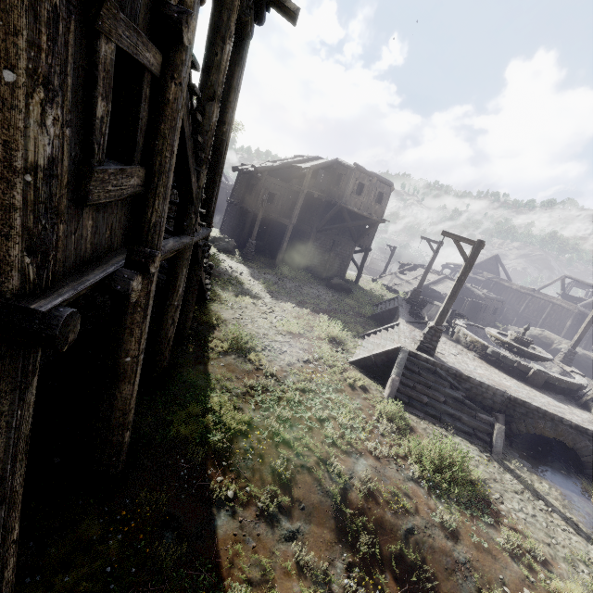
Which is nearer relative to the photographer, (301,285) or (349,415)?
(349,415)

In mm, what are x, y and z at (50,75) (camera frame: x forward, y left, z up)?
(1842, 1528, 1373)

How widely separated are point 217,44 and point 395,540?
10.1 metres

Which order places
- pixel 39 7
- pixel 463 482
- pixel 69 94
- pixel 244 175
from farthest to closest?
pixel 244 175
pixel 463 482
pixel 69 94
pixel 39 7

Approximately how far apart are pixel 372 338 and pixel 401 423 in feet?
19.6

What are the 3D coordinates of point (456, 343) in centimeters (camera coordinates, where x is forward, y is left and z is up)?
(1541, -831, -243)

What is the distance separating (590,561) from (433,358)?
618cm

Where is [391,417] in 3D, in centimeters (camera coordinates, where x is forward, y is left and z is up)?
(952, -305, -388)

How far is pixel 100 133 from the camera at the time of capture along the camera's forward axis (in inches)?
101

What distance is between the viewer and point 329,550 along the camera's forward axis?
5.54 meters

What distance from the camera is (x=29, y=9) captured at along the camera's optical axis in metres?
1.65

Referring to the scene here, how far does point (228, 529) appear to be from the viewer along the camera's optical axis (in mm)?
5223

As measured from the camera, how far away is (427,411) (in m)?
10.5

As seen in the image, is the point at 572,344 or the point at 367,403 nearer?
the point at 367,403

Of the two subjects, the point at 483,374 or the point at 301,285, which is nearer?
the point at 483,374

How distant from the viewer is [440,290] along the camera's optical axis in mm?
31625

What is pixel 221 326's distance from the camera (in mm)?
11648

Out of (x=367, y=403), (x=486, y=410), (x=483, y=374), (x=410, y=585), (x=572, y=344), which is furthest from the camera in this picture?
(x=572, y=344)

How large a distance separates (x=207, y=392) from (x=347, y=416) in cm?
406

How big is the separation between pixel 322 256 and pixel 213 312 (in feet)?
53.0

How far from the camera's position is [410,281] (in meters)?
34.1

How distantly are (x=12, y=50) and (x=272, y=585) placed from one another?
22.4 feet

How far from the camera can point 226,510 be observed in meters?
5.49
